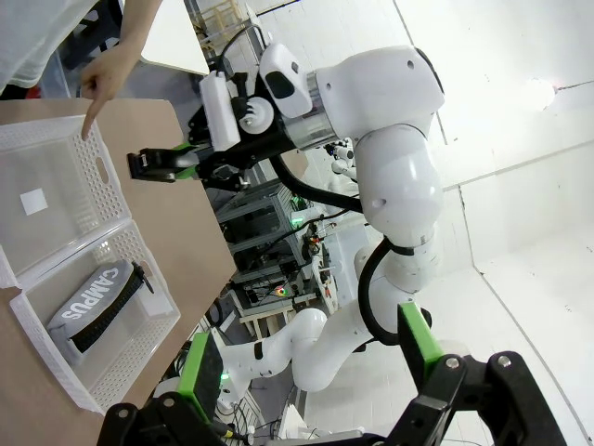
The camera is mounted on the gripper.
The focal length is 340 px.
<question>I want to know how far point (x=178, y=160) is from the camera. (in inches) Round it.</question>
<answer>16 in</answer>
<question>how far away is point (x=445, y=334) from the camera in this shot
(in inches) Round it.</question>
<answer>129 in</answer>
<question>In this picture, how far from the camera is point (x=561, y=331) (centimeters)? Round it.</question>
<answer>236 cm</answer>
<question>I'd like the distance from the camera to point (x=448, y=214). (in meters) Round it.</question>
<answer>4.00 m</answer>
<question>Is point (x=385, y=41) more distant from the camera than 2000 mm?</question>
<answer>yes</answer>
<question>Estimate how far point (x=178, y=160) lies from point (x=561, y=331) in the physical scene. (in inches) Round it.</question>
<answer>138 in</answer>
